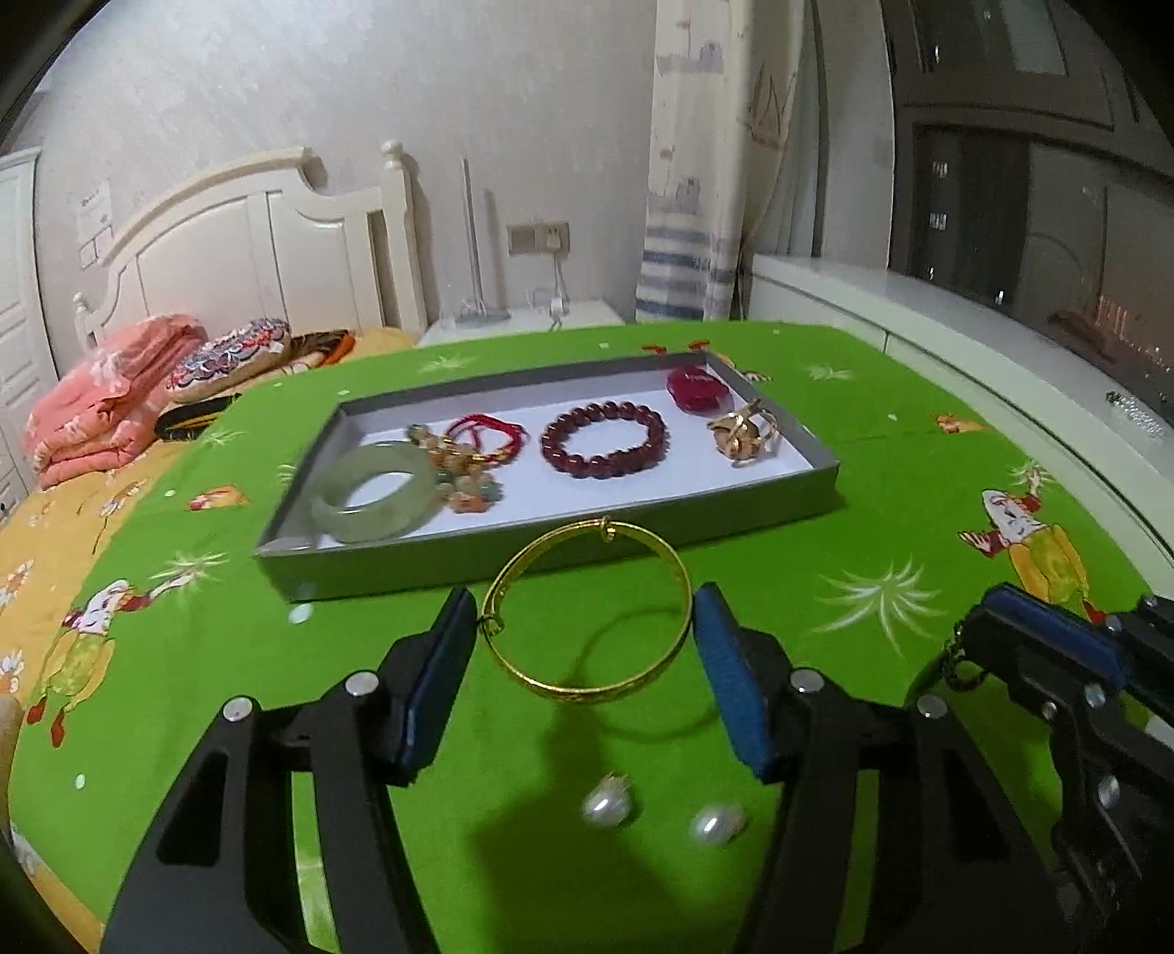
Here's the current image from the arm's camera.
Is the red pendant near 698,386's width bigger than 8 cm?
No
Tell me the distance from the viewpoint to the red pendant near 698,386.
30.2 cm
